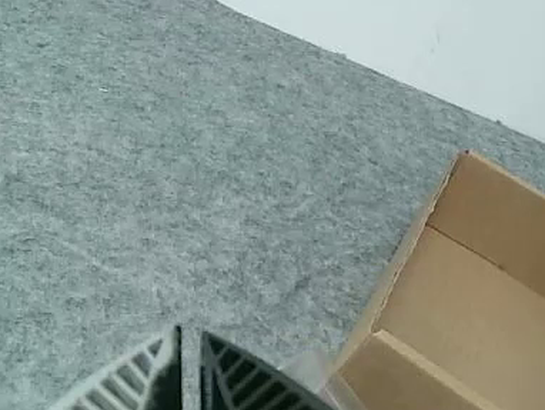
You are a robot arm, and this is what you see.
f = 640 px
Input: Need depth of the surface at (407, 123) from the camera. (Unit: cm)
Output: 48.9 cm, roughly.
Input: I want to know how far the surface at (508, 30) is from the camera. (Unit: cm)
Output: It's roughly 52.3 cm from the lens.
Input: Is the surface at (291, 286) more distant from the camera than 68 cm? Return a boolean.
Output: false
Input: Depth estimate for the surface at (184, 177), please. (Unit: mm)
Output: 372 mm from the camera.
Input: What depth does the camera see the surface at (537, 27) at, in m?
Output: Its depth is about 0.517 m.
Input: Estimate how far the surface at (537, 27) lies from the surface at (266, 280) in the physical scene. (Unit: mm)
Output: Best guess: 328 mm.
